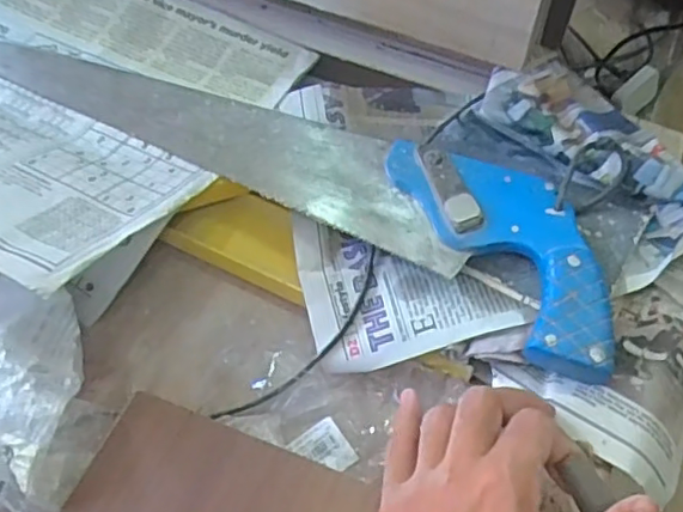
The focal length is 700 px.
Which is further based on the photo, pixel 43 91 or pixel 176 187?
pixel 43 91

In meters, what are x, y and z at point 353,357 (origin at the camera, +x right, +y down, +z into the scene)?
(0.007, 0.060, 0.420)

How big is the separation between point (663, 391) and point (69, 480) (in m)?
0.328

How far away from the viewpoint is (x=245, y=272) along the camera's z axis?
46.1 cm

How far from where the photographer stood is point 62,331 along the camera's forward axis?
0.415m

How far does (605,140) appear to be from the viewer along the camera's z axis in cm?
42.0

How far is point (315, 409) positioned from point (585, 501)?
16.3 cm

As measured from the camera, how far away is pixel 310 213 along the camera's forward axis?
43.8 centimetres

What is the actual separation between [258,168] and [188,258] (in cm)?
8.0

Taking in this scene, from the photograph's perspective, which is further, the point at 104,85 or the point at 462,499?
the point at 104,85

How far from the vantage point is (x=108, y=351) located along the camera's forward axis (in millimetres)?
443

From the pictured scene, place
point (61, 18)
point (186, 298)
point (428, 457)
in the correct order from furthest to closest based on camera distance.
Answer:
point (61, 18), point (186, 298), point (428, 457)

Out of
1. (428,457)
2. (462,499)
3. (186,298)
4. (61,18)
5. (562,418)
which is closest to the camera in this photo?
(462,499)

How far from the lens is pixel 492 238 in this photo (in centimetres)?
41.6

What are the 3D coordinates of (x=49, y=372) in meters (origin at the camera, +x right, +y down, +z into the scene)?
(-0.155, 0.062, 0.382)

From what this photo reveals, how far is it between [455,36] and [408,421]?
247mm

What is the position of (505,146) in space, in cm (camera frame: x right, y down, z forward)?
(11.4, -7.6, 48.2)

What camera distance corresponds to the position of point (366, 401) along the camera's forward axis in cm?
42.5

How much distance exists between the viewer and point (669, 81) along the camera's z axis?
1.017 metres

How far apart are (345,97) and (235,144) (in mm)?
85

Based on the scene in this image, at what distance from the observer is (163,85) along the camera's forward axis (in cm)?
49.5

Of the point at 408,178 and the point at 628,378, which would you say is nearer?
the point at 628,378

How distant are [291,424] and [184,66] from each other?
265mm
